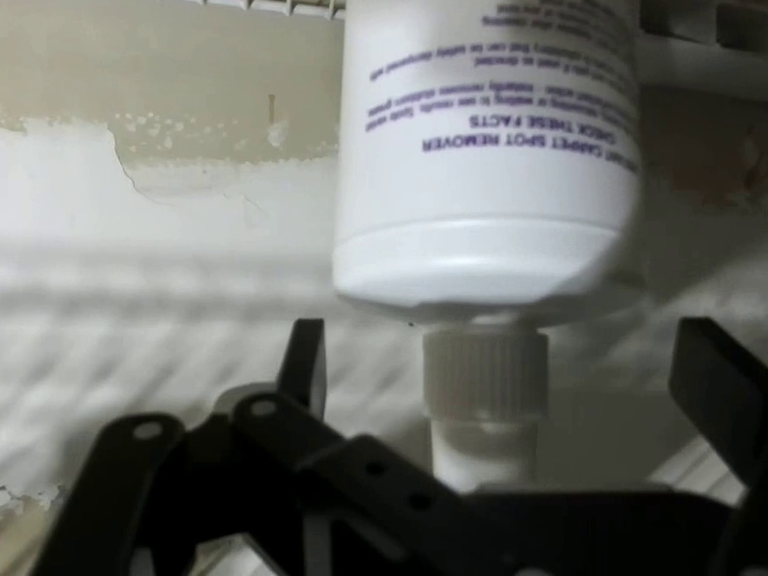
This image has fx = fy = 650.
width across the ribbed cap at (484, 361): 3.0 centimetres
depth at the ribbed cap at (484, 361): 15.6 centimetres
